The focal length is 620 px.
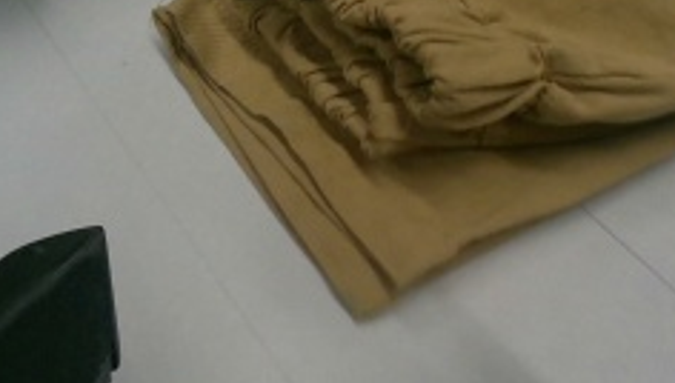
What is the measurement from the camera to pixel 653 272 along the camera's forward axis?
0.523 ft

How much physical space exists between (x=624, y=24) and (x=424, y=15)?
60 millimetres

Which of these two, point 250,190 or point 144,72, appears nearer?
point 250,190

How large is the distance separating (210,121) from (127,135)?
2.9 centimetres

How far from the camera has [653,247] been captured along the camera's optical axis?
0.16 meters

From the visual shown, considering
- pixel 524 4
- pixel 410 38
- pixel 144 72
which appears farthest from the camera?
pixel 144 72

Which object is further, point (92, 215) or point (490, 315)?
point (92, 215)

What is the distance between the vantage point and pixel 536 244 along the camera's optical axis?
168 mm

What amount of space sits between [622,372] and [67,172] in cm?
17.5

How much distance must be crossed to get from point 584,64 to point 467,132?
3.4 cm

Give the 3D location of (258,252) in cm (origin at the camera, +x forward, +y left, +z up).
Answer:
(18.1, 2.2, -1.8)

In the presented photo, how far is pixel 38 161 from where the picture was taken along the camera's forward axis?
20.9 cm

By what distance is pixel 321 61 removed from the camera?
184 millimetres

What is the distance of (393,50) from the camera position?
0.16 metres

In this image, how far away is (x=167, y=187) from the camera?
0.20 meters

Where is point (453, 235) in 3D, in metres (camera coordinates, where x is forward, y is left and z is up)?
(0.160, -0.030, -0.012)

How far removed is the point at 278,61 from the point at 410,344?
0.317 ft

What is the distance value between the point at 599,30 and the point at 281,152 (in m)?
0.10

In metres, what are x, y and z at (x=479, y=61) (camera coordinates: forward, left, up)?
(0.152, -0.035, 0.032)

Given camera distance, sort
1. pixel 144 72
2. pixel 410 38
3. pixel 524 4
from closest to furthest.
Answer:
pixel 410 38
pixel 524 4
pixel 144 72

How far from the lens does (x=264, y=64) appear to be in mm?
199

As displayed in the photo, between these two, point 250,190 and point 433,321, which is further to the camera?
point 250,190

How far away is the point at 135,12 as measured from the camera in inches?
9.26
